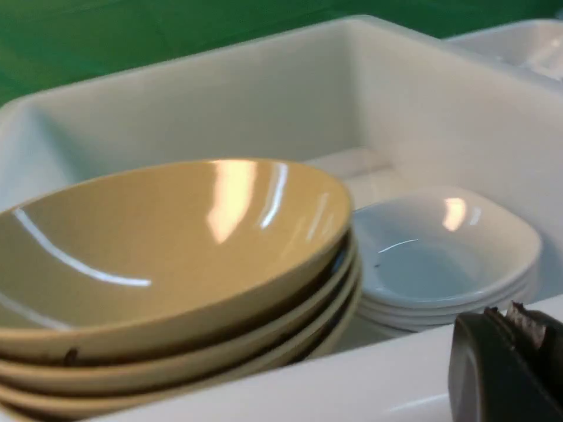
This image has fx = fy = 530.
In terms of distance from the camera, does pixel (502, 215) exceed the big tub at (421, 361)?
yep
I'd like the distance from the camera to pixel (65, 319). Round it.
0.30 m
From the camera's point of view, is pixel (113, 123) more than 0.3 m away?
yep
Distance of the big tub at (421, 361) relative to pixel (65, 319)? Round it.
0.23 m
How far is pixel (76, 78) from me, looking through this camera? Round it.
0.61 m
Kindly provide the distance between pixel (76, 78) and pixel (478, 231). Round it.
0.47 m
